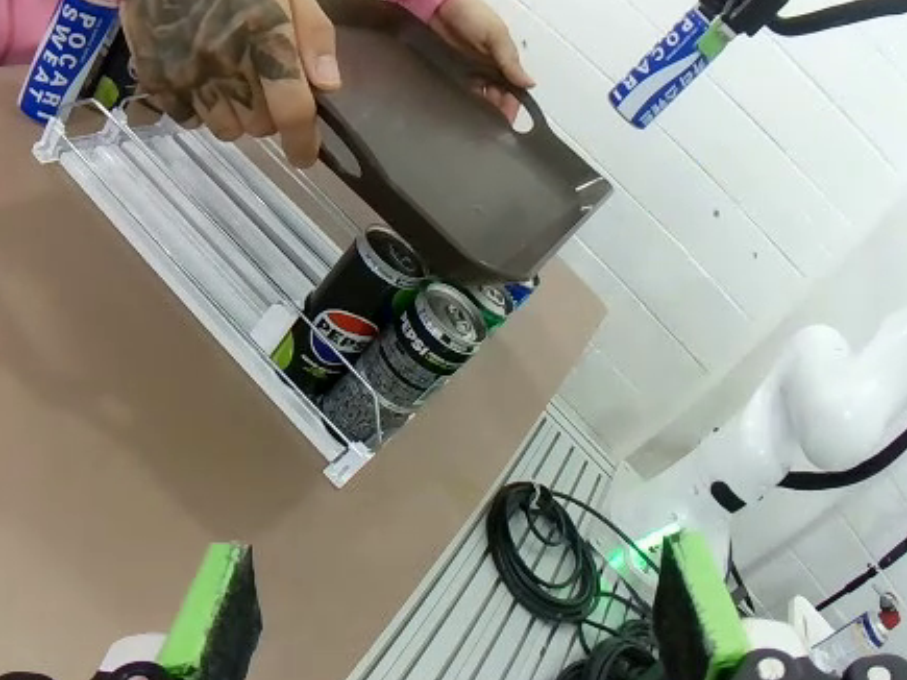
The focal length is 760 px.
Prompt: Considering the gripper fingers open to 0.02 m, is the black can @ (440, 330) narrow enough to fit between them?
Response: No

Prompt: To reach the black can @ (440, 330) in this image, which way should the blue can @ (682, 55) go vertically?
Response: down

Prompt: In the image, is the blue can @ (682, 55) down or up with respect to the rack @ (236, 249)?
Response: up

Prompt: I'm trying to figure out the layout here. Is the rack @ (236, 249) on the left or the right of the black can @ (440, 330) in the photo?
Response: left

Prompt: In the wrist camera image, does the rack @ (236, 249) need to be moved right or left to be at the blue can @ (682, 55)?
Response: right

